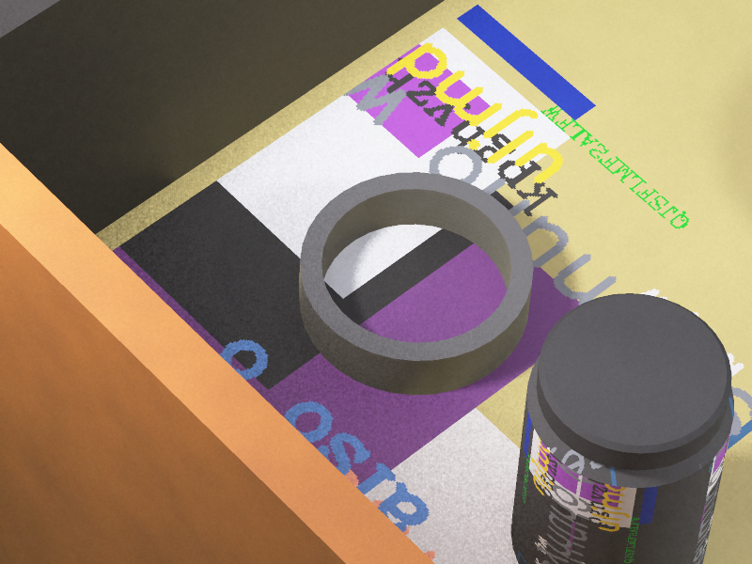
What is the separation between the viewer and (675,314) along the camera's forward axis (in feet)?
3.956

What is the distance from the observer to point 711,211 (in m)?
1.383

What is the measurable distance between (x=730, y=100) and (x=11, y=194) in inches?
17.57

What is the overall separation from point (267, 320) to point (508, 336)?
3.89 inches

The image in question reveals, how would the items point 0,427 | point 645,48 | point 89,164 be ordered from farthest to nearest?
point 645,48
point 89,164
point 0,427

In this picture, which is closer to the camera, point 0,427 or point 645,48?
point 0,427

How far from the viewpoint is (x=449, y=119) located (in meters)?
1.408

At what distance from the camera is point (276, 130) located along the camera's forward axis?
4.598 feet

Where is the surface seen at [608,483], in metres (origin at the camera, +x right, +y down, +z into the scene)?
(0.083, 0.072, 1.186)

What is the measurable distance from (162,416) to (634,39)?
0.459 m

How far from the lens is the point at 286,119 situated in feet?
4.610

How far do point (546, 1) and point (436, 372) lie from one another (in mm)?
213

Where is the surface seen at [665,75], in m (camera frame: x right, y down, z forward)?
(0.123, -0.088, 1.425)

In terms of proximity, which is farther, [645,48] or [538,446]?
[645,48]

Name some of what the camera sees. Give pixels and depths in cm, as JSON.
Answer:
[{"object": "jar", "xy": [622, 436], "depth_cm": 117.4}]

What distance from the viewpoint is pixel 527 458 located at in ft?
4.001

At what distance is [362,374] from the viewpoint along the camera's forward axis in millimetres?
1323

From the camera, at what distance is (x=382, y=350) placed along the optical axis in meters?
1.308
